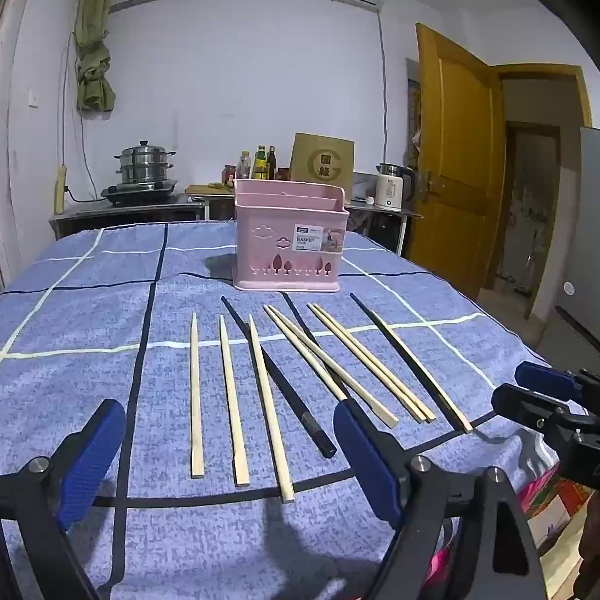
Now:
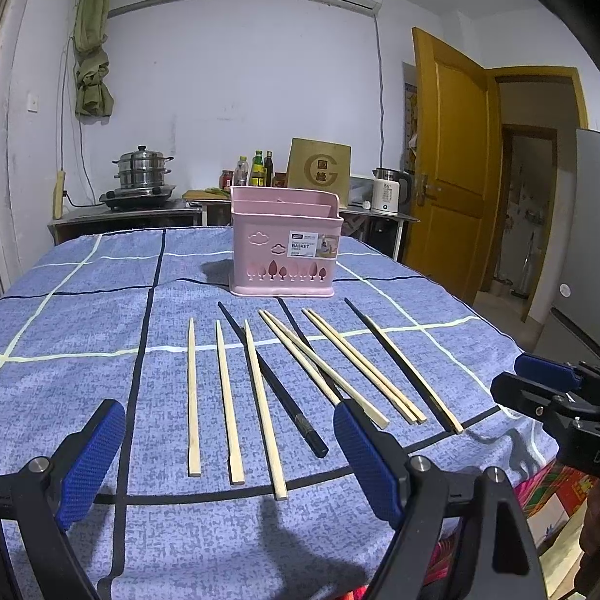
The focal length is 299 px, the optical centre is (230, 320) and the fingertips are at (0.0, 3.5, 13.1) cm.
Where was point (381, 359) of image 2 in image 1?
[388, 356]
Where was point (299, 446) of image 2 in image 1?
[306, 446]
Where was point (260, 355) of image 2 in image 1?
[265, 351]
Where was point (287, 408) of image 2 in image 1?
[294, 406]
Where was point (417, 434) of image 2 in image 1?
[426, 434]
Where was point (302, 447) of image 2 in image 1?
[309, 447]
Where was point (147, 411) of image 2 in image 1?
[148, 409]
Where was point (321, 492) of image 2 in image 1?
[328, 494]
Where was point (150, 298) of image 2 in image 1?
[152, 292]
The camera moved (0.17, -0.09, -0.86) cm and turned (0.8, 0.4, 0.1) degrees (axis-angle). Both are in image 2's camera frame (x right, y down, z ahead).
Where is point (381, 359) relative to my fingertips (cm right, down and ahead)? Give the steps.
Same point in image 1: (388, 356)
Lens distortion: too large to triangulate
Depth by eye ≈ 27.2 cm
Right of the camera ≈ 15.2 cm
Down from the camera ≈ 3.9 cm
Offset = (right, down, depth) - fingertips = (15.2, 3.9, 27.2) - (0.0, 3.5, 13.1) = (15.2, 0.4, 14.1) cm
If I closed now, would that point be between the fingertips? no
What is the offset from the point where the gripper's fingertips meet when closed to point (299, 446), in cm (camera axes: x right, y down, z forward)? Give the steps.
Same point in image 1: (306, 446)
Lens distortion: too large to triangulate
Depth by eye ≈ 18.6 cm
Right of the camera ≈ 4.7 cm
Down from the camera ≈ 8.5 cm
Offset = (right, down, depth) - fingertips = (4.7, 8.5, 18.6) - (0.0, 3.5, 13.1) = (4.7, 5.0, 5.5) cm
If I closed now, would that point be between the fingertips? no
